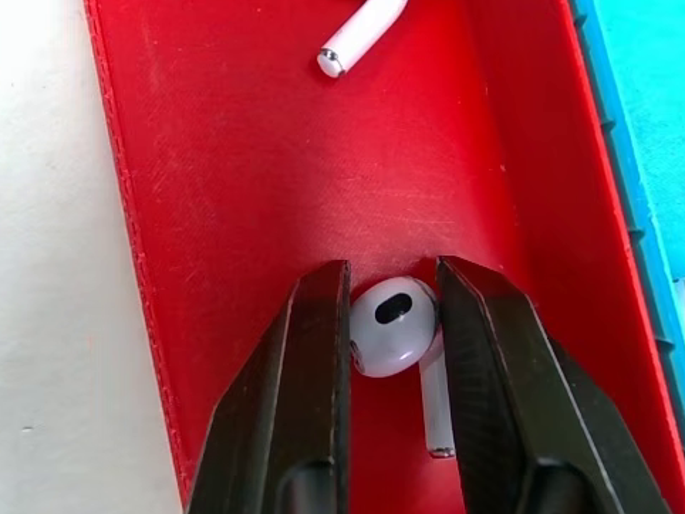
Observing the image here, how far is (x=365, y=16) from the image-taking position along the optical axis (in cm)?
10.6

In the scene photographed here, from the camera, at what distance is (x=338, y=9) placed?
11.3 centimetres

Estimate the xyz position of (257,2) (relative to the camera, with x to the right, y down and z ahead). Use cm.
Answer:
(-1.7, -5.2, 11.2)

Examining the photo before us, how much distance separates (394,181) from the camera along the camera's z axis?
0.369 feet

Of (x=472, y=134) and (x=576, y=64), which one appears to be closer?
(x=576, y=64)

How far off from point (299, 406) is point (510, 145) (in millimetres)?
75

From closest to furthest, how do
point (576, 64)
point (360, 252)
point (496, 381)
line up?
point (496, 381) → point (576, 64) → point (360, 252)

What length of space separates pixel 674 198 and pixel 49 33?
0.14 meters

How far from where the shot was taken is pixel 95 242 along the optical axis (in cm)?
10.8

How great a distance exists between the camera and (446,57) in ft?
0.38

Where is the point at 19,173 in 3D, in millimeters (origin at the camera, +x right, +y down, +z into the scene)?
(-62, -16, 108)

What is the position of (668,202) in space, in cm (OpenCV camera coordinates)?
(7.5, -1.3, 12.7)

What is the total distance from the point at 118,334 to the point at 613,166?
93mm

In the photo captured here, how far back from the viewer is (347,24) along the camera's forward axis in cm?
10.6

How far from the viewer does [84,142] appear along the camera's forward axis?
0.11 metres

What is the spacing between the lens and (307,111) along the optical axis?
112 millimetres

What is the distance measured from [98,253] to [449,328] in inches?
2.64

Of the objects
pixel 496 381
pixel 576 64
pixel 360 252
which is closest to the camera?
pixel 496 381

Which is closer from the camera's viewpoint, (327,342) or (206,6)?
(327,342)

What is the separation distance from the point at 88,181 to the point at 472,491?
0.285ft

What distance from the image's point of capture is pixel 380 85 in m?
0.11

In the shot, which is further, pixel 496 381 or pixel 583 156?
pixel 583 156

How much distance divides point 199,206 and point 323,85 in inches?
1.35
